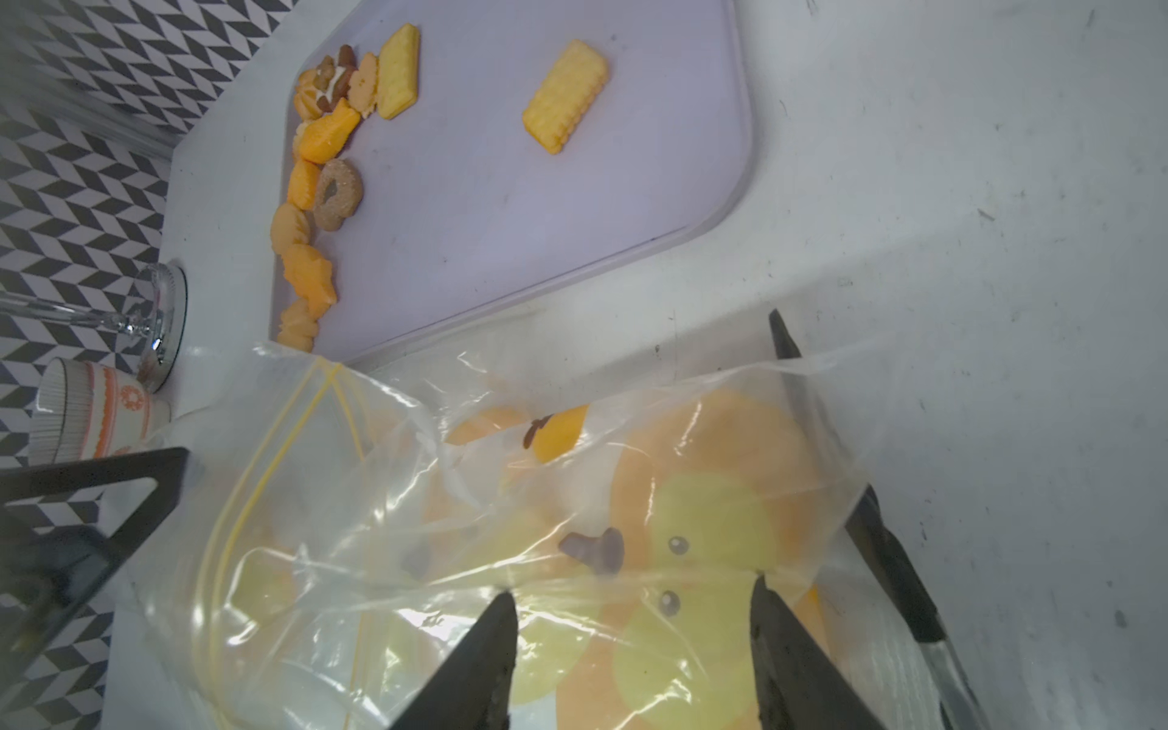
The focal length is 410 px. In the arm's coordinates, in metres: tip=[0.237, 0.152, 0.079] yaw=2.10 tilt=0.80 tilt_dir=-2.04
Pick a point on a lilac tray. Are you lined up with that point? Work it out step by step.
Lilac tray: at (484, 221)
Going straight down, the gripper lands at: (666, 568)
Error right in the picture ≈ -0.115 m
Error up in the picture ≈ 0.155 m
Picture right, in the arm's axes = (cos(yaw), sin(yaw)) = (cos(2.10), sin(2.10)) = (-0.505, 0.863)
Picture up, in the arm's axes = (-sin(yaw), cos(yaw)) = (-0.863, -0.505)
Move = error right × picture right + error up × picture up = -0.115 × (-0.505, 0.863) + 0.155 × (-0.863, -0.505) = (-0.076, -0.178) m
Goal = tip + move = (0.237, 0.152) + (-0.076, -0.178) = (0.161, -0.026) m
Distance to move = √((-0.076)² + (-0.178)²) = 0.194 m
Lined up (within 0.02 m)? 0.194 ≥ 0.02, so no
